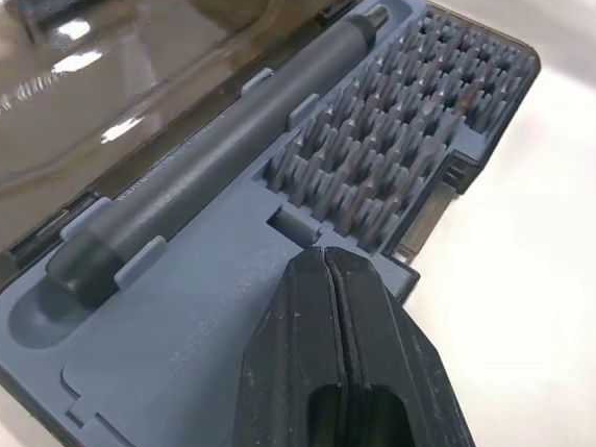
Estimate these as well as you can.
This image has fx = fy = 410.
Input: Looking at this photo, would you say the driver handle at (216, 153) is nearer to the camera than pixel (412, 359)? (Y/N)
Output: N
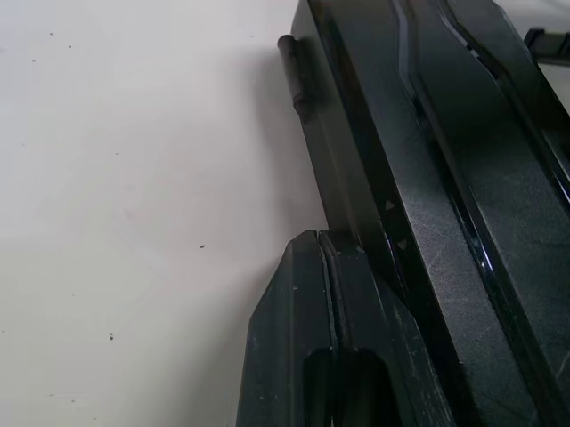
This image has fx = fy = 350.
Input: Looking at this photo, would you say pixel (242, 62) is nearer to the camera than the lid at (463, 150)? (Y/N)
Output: N
